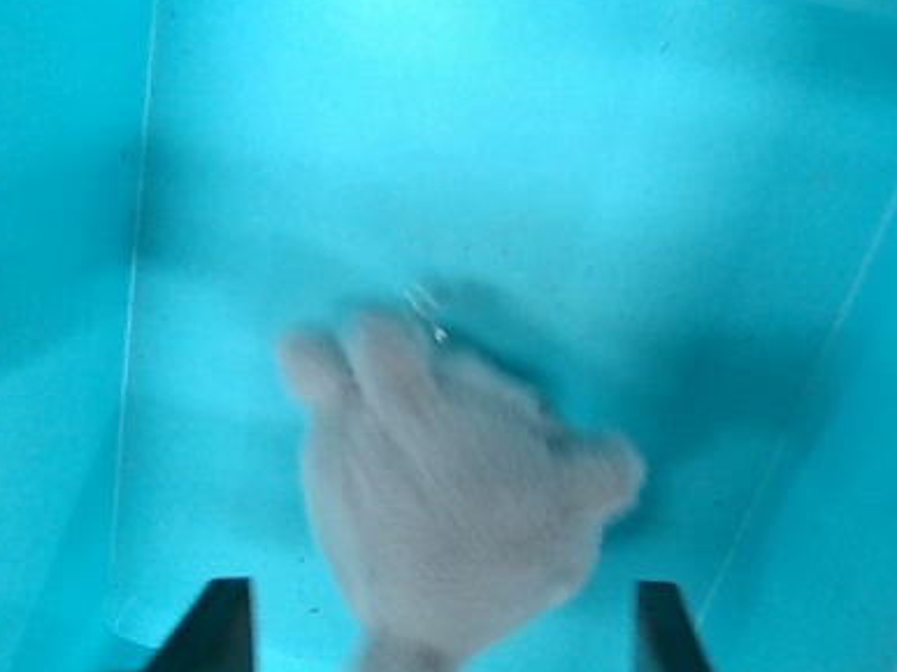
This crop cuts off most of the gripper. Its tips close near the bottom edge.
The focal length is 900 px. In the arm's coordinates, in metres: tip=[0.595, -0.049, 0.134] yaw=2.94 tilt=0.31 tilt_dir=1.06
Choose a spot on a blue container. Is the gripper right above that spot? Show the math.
Blue container: pixel (235, 63)
Where the gripper would land: (490, 415)
Error right in the image ~ -0.075 m
Error up in the image ~ 0.090 m
Image right, in the arm's axes = (cos(yaw), sin(yaw)) = (cos(2.94), sin(2.94)) = (-0.980, 0.200)
Image up, in the arm's axes = (-sin(yaw), cos(yaw)) = (-0.200, -0.980)
Move = error right * image right + error up * image up = -0.075 * (-0.980, 0.200) + 0.090 * (-0.200, -0.980) = (0.055, -0.103) m
Target = tip + move = (0.595, -0.049) + (0.055, -0.103) = (0.650, -0.152) m
Distance to move = sqrt(0.055**2 + (-0.103)**2) = 0.117 m
Lined up (within 0.02 m)? 0.117 >= 0.02, so no
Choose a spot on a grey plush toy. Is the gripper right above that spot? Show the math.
Grey plush toy: pixel (456, 501)
Where the gripper would land: (490, 415)
Error right in the image ~ -0.008 m
Error up in the image ~ -0.018 m
Image right, in the arm's axes = (cos(yaw), sin(yaw)) = (cos(2.94), sin(2.94)) = (-0.980, 0.200)
Image up, in the arm's axes = (-sin(yaw), cos(yaw)) = (-0.200, -0.980)
Move = error right * image right + error up * image up = -0.008 * (-0.980, 0.200) + (-0.018) * (-0.200, -0.980) = (0.011, 0.016) m
Target = tip + move = (0.595, -0.049) + (0.011, 0.016) = (0.606, -0.033) m
Distance to move = sqrt(0.011**2 + 0.016**2) = 0.019 m
Lined up (within 0.02 m)? 0.019 < 0.02, so yes
